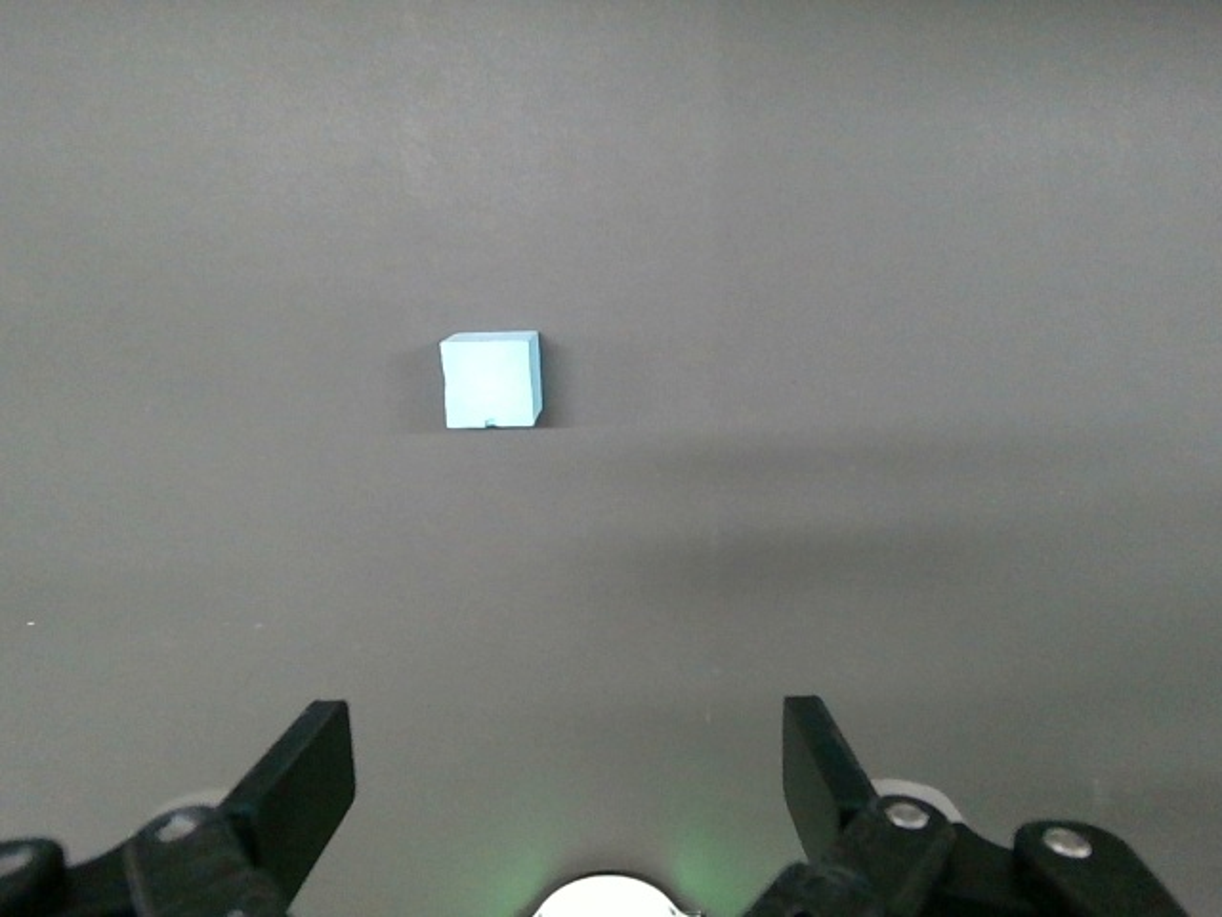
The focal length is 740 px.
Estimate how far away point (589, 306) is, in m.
0.55
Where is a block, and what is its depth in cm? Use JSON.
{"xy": [489, 367], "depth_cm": 49.8}
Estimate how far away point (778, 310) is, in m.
0.55
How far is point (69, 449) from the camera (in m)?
0.57
